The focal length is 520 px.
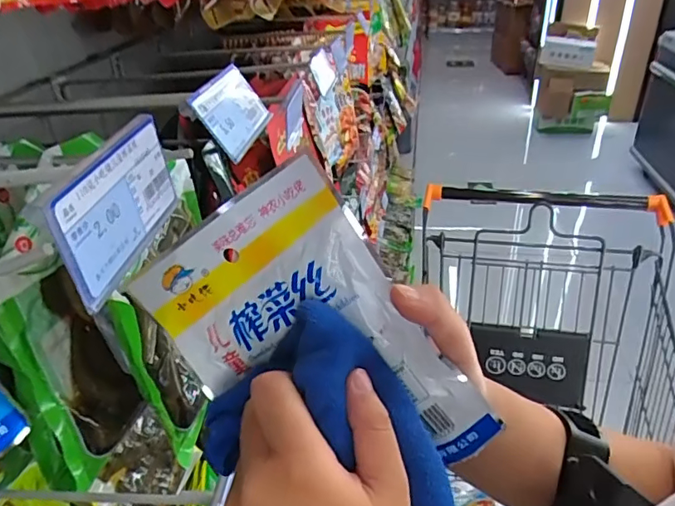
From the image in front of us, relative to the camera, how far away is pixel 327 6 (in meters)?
0.846

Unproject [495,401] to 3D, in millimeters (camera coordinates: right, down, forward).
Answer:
(90, 85, 299)

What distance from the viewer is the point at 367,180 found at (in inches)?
56.15

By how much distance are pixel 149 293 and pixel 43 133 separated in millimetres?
360

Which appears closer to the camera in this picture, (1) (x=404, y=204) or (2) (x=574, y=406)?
(2) (x=574, y=406)

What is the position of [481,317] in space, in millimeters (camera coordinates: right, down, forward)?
(299, 133, 1083)

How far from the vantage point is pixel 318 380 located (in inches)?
8.92

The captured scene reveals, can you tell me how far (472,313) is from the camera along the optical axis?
1086mm

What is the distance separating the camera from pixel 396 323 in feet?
0.828

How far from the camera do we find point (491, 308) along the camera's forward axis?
107.7 centimetres

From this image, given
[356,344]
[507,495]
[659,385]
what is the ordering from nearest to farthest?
[356,344] → [507,495] → [659,385]

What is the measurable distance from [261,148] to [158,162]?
1.359 feet

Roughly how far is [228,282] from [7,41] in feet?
1.876

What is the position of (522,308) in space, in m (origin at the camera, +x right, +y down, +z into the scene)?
(0.376, 0.112, 1.064)

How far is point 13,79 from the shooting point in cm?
65.3

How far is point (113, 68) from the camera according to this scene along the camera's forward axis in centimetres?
76.2

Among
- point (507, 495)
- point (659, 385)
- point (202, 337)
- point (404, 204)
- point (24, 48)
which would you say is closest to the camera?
point (202, 337)

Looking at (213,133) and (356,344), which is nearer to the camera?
(356,344)

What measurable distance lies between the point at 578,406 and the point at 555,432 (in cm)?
86.4

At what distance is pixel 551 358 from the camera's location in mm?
1058

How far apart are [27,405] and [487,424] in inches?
11.83

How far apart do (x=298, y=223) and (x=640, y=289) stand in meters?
0.968

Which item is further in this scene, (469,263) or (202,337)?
(469,263)
